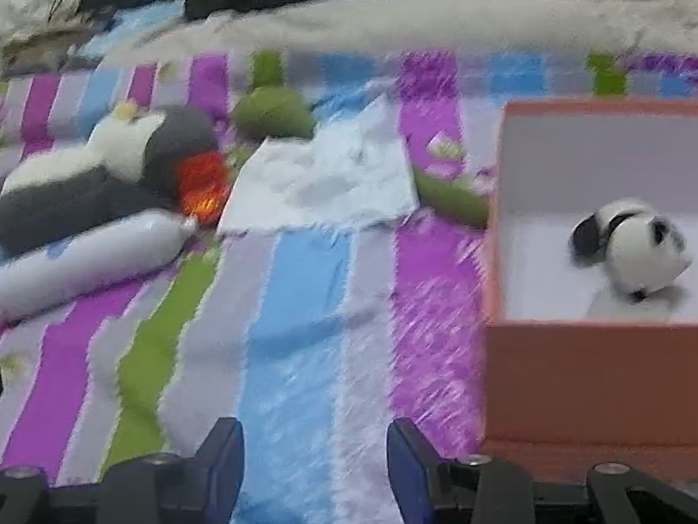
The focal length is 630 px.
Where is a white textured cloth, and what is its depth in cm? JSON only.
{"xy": [347, 177], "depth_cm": 64.2}
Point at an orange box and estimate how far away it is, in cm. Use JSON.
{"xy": [692, 395], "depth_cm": 28.3}
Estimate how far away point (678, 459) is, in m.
0.307
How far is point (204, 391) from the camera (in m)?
0.473
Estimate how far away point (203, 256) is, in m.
0.630
